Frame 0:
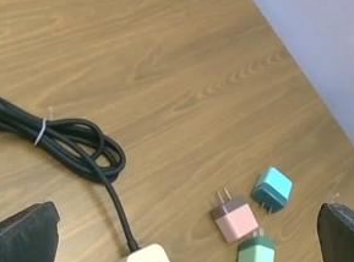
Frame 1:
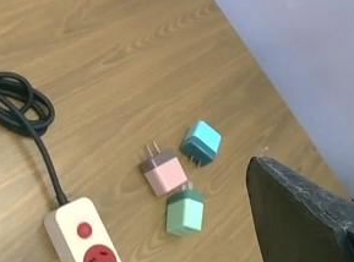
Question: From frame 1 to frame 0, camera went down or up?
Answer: Up

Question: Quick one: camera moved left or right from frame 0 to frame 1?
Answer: Right

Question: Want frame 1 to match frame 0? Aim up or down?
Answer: Up

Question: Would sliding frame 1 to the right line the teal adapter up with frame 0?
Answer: Yes

